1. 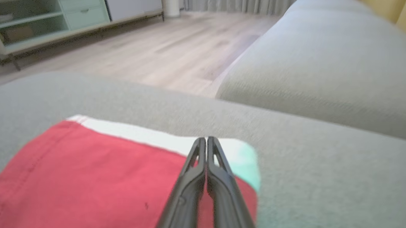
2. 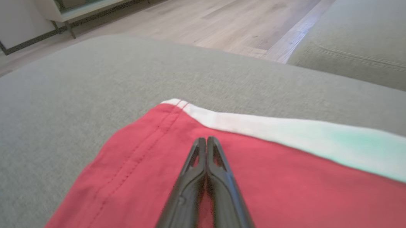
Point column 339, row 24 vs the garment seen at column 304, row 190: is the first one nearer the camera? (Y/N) N
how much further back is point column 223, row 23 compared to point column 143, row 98 Roughly 4.2 ft
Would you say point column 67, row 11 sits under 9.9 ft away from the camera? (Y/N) Y
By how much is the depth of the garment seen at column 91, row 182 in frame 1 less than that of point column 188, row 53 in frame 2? 0.6 ft
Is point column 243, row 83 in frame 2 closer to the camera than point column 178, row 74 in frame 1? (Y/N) Y
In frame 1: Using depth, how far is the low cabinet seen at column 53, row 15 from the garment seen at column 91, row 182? Roughly 7.0 ft
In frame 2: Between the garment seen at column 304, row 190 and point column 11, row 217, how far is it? Roughly 0.6 ft
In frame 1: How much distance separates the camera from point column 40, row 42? Roughly 5.2 ft
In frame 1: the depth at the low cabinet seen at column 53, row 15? Roughly 5.3 ft
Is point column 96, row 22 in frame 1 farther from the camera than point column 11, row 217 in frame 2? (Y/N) Y
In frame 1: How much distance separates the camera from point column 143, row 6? Roughly 8.0 ft
